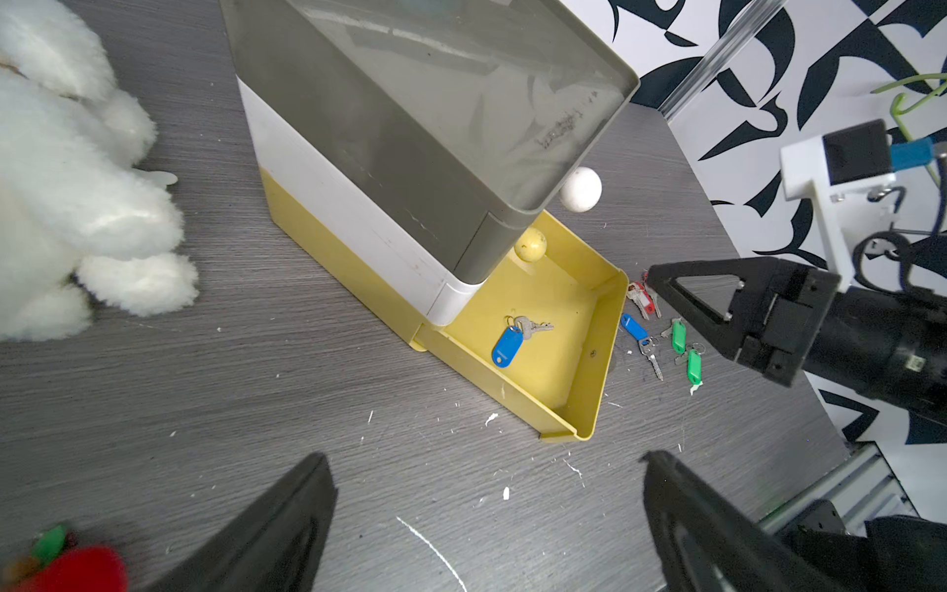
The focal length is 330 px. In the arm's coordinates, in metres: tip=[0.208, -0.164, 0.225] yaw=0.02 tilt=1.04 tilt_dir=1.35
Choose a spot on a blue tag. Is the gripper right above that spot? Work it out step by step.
Blue tag: at (511, 340)
Going straight down, the gripper lands at: (382, 482)
Error right in the image ≈ 0.118 m
Error up in the image ≈ 0.129 m
Image right, in the arm's axes = (cos(yaw), sin(yaw)) = (cos(0.02), sin(0.02)) = (1.000, 0.020)
Image up, in the arm's axes = (-sin(yaw), cos(yaw)) = (-0.020, 1.000)
Move = error right * image right + error up * image up = 0.118 * (1.000, 0.020) + 0.129 * (-0.020, 1.000) = (0.115, 0.131) m
Target = tip + move = (0.208, -0.164) + (0.115, 0.131) = (0.323, -0.033) m
Length of the move = sqrt(0.115^2 + 0.131^2) = 0.174 m
Lined up (within 0.02 m)? 0.174 >= 0.02, so no
